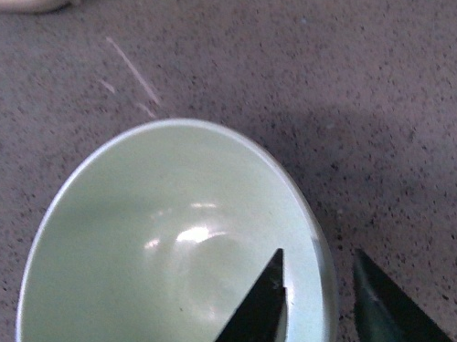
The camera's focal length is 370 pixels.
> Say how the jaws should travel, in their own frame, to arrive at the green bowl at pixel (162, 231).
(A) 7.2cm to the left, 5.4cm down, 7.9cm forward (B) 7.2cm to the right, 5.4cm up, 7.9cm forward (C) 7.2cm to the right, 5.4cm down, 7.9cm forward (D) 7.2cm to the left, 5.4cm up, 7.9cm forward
(A) 7.2cm to the left, 5.4cm down, 7.9cm forward
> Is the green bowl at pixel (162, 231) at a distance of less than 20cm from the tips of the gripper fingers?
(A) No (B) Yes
(B) Yes
